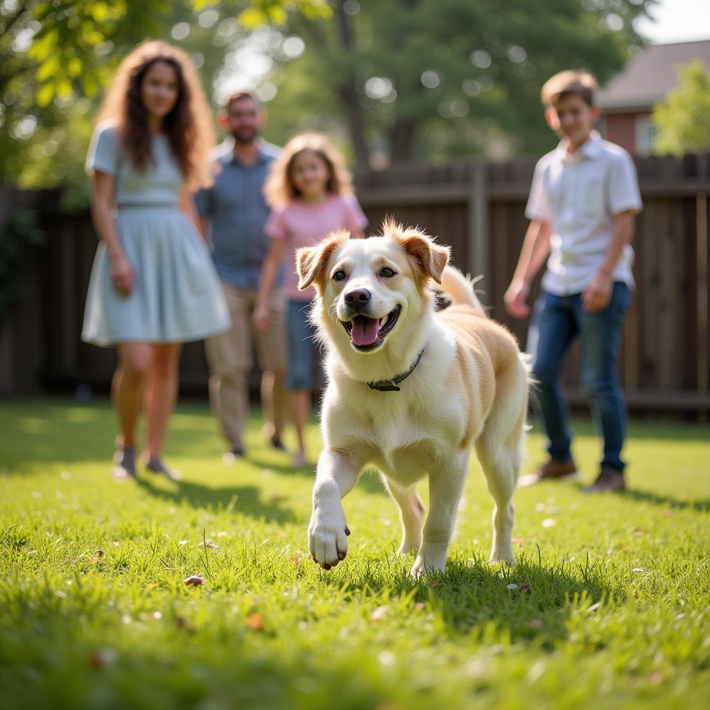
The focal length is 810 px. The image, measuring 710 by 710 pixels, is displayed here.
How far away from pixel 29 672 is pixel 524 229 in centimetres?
848

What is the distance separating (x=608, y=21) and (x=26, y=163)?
19978 mm

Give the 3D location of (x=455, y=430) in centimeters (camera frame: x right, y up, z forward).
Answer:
(39, -29, 315)

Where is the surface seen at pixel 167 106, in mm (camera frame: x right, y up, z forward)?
(-1287, 1706, 5562)

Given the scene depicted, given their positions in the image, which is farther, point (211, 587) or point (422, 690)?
point (211, 587)

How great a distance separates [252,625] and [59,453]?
5.20 m

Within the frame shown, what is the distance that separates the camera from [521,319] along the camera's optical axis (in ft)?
31.5

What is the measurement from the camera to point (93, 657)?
1890 mm

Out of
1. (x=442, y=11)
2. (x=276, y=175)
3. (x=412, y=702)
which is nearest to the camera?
(x=412, y=702)

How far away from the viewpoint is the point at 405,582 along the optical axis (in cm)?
286

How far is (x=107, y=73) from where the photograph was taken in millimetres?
6629

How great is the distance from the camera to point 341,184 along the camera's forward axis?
636 cm

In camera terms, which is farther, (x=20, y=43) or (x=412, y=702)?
(x=20, y=43)

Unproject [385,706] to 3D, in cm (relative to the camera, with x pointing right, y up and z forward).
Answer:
(6, -73, 168)

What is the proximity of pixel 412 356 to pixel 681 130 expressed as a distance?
14.2m

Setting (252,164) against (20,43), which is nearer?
(252,164)

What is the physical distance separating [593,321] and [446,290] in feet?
5.48

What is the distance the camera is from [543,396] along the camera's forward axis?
5.95m

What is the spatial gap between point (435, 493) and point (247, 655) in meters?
1.36

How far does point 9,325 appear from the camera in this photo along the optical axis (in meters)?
11.8

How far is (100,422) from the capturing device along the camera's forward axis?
9180mm

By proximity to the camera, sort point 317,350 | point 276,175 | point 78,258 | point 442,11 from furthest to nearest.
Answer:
point 442,11 > point 78,258 > point 317,350 > point 276,175

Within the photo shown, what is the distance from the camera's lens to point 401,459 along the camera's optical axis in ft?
10.5
